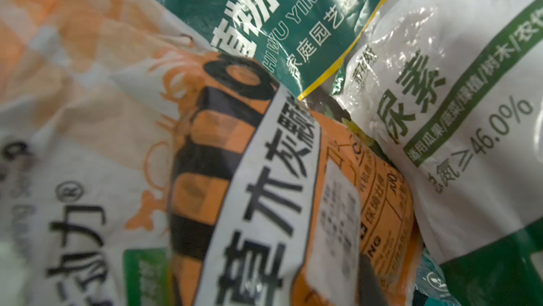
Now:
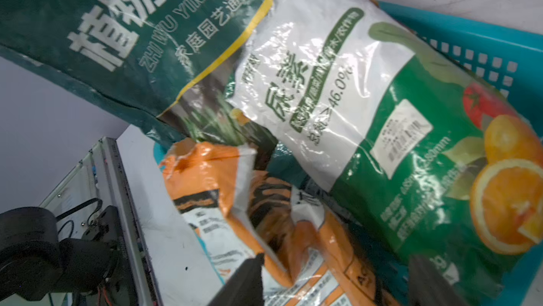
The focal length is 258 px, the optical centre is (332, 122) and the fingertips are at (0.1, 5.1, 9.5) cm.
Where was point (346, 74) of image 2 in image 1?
[516, 112]
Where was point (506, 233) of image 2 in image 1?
out of view
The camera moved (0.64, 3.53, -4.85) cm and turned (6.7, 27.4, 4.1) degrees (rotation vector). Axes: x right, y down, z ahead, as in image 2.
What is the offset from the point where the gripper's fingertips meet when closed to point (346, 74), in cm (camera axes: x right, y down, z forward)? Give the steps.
Same point in image 1: (516, 112)
Lens distortion: small
Corrected for the turn = (516, 112) rotated by (-6.7, -27.4, -4.1) degrees = (369, 135)
Shift in y = 135 − 74 = 61 px
Pixels from centre = 135 − 122 = 13 px
Depth = (focal length × move down − pixels from centre × move ahead) / shift = (258 × 3.53 − 13 × (-4.85)) / 61 = (910.74 − (-63.05)) / 61 = 973.79 / 61 = 16.0 cm
Right of the camera ≈ 0.9 cm
Down from the camera ≈ -2.8 cm
From the fingertips = (right, down, depth) − fingertips = (0.9, -2.8, 16.0) − (0.1, 5.1, 9.5) = (0.8, -7.9, 6.5) cm
If I closed now, would that point be between the fingertips? no
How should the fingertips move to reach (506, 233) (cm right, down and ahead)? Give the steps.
Same point in image 1: out of view, so can't triangulate
Depth ≈ 11.5 cm
Right of the camera ≈ 7.8 cm
Down from the camera ≈ 4.6 cm
From the fingertips = (right, down, depth) − fingertips = (7.8, 4.6, 11.5) − (0.1, 5.1, 9.5) = (7.7, -0.5, 2.0) cm
If I closed now, would that point be between the fingertips? no
